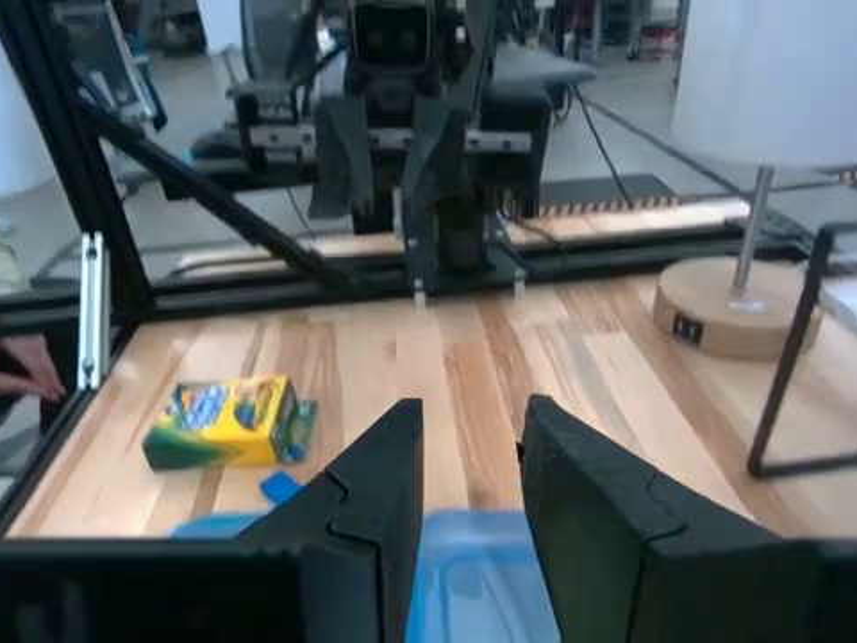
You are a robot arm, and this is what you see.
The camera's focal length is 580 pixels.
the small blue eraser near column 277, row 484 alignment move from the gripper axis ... left 0.108 m, then down 0.200 m
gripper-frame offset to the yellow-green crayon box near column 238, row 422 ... left 0.142 m, then down 0.167 m, then forward 0.285 m
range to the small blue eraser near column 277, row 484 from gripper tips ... 0.340 m
